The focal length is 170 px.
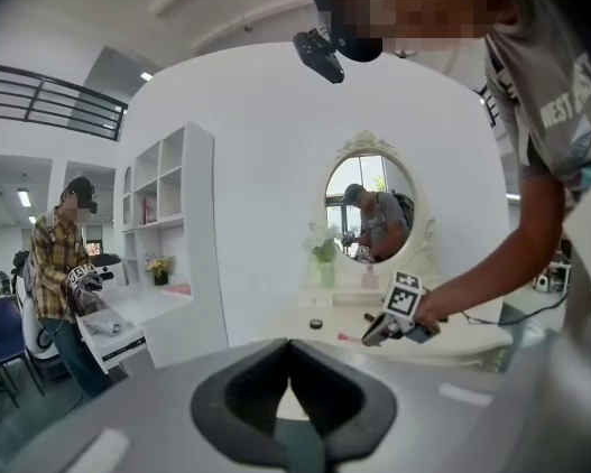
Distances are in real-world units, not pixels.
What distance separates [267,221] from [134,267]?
1390 millimetres

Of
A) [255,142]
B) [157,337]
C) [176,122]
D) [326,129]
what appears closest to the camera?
[157,337]

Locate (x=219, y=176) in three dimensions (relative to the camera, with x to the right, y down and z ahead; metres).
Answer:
(-0.548, -0.449, 1.147)

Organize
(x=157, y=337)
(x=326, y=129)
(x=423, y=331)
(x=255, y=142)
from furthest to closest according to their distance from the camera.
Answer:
(x=255, y=142) > (x=326, y=129) > (x=157, y=337) > (x=423, y=331)

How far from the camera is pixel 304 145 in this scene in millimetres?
966

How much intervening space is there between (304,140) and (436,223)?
87.2cm

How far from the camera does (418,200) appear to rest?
2.501 feet

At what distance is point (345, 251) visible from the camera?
2.887 ft

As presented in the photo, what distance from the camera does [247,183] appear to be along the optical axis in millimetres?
1079

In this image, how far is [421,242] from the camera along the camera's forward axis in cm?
74.9

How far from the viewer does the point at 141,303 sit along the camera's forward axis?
2.610 feet

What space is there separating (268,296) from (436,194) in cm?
115.8

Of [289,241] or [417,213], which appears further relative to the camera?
[289,241]

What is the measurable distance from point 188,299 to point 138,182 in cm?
116.3

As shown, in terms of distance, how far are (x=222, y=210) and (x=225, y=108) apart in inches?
33.23

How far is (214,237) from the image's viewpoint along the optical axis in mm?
1152

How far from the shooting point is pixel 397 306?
306 mm

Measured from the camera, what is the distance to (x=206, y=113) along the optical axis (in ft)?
3.907

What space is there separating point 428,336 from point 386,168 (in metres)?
0.805

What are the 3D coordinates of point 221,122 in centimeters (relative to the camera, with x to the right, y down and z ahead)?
(-55.8, -90.7, 114.5)

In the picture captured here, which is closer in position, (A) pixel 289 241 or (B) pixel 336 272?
(B) pixel 336 272

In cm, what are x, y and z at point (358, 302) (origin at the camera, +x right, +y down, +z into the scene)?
(30.8, 31.2, 75.7)
